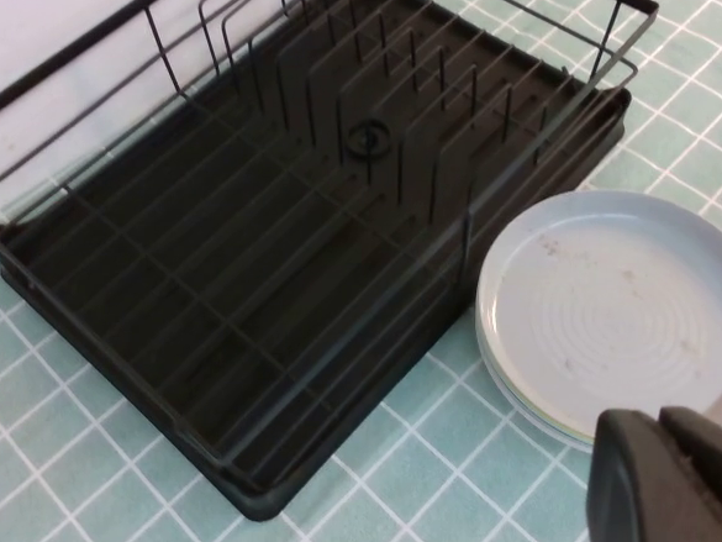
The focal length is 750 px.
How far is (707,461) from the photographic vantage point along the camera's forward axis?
3.80 inches

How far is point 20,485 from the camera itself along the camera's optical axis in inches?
20.55

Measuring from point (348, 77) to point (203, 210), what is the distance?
0.189 meters

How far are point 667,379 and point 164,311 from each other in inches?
14.11

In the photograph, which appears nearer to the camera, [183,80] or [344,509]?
[344,509]

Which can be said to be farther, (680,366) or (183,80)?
(183,80)

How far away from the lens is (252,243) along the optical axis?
0.598 metres

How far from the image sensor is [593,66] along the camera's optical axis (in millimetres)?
691

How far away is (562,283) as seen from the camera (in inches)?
20.91

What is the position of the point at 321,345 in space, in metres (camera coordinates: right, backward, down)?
(-0.029, -0.545, 0.054)

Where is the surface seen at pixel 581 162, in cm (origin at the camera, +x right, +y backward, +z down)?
(18.1, -61.6, -8.9)

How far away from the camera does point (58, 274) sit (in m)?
0.592

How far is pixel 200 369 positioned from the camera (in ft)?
1.777

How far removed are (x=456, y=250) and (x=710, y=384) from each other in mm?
198

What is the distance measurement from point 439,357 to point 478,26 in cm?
35.5

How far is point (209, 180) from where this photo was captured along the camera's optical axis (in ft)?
2.087

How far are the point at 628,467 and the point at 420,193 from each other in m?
0.529

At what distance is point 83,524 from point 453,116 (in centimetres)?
43.3

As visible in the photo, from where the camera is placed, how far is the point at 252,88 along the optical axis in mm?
690

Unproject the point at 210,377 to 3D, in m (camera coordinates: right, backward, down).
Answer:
(-0.108, -0.538, 0.076)
